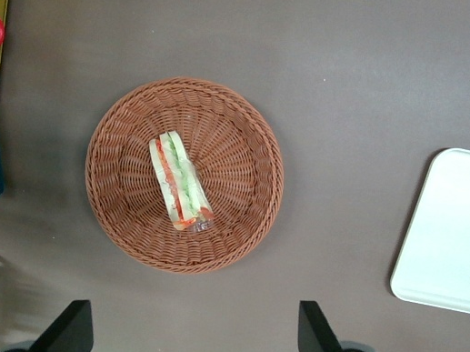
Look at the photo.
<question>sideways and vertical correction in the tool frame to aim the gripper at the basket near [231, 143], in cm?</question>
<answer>right 2.5, up 6.4</answer>
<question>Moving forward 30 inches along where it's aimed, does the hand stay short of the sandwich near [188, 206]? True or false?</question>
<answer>false</answer>
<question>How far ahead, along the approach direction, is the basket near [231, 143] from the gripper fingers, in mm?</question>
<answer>395</answer>
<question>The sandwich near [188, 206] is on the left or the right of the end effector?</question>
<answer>left</answer>
